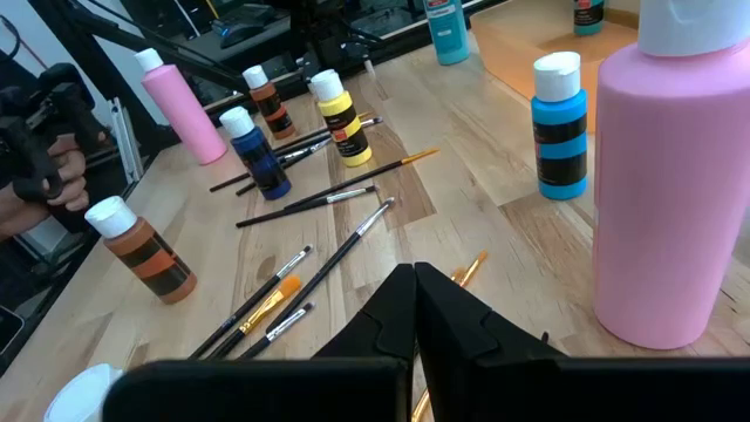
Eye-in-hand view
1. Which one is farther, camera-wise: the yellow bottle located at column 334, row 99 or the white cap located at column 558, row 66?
The yellow bottle.
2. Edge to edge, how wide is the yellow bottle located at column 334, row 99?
Around 30 millimetres.
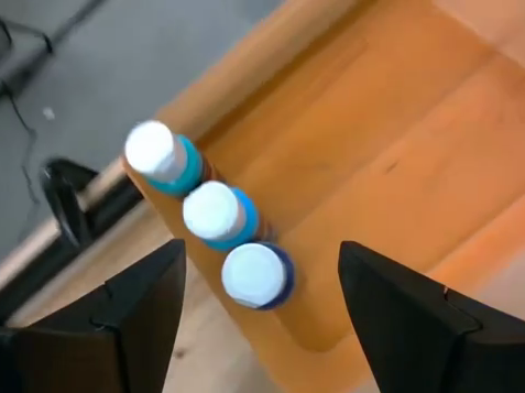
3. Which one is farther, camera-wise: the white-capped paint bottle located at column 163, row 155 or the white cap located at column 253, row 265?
The white-capped paint bottle.
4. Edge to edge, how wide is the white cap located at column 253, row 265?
Around 26 millimetres.
